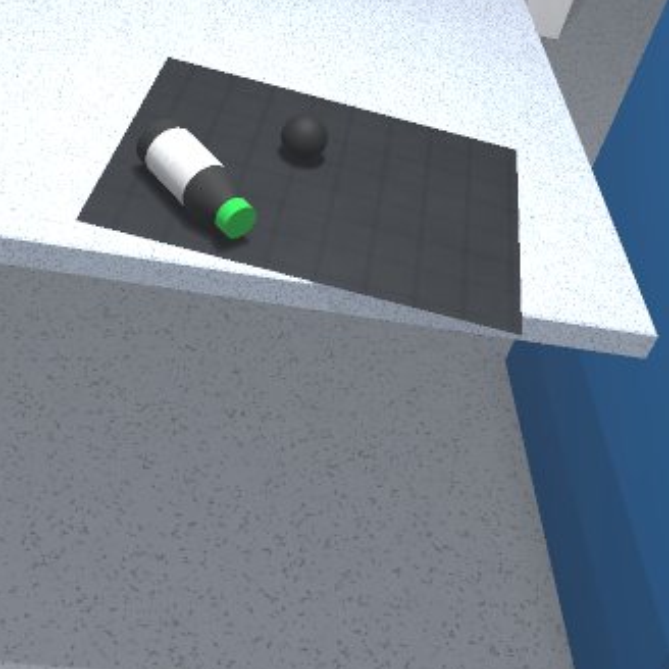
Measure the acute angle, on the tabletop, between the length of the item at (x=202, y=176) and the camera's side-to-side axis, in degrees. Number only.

51

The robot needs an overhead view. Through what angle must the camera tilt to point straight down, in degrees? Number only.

49

